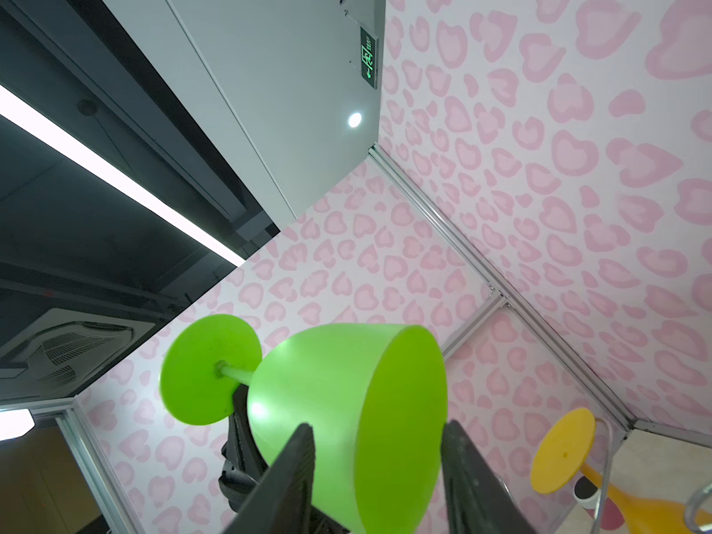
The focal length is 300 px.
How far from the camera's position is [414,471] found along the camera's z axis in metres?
0.13

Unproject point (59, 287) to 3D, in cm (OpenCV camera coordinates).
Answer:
(-206.2, 13.1, 222.6)

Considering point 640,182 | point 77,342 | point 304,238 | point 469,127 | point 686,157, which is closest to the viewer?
point 686,157

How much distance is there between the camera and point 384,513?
11.8 centimetres

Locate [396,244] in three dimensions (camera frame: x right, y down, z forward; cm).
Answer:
(12.1, -6.2, 86.6)

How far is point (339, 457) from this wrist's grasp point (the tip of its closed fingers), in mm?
25

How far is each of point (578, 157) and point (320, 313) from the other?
653 mm

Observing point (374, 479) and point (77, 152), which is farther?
point (77, 152)

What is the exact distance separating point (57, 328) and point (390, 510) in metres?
2.94

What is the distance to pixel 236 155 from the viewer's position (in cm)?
207.9

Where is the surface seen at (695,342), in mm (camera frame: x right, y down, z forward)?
(533, 110, 433)

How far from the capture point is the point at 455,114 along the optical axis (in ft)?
1.93

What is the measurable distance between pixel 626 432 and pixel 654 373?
23.5cm

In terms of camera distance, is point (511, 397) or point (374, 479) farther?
point (511, 397)

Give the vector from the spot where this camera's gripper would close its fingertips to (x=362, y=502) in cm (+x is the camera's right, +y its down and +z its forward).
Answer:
(-0.2, 3.0, 1.5)

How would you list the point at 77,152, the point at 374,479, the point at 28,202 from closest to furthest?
the point at 374,479, the point at 77,152, the point at 28,202

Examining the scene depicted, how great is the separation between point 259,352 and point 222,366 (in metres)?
0.03

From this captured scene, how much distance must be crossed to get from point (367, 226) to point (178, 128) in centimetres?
201.0

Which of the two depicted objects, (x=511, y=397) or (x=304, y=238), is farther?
(x=304, y=238)

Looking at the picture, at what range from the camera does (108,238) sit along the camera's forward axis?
110.26 inches

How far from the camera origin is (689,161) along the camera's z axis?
1.042 ft

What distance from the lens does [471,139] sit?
58.9 cm

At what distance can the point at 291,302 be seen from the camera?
0.85m

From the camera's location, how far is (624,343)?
56.3cm

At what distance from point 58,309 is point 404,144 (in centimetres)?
253.7

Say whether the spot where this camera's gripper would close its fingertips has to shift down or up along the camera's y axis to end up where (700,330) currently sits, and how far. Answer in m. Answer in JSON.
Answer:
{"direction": "down", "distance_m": 0.039}

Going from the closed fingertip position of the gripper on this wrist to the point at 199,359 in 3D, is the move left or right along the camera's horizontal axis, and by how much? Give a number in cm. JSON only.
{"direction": "left", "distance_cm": 11.5}
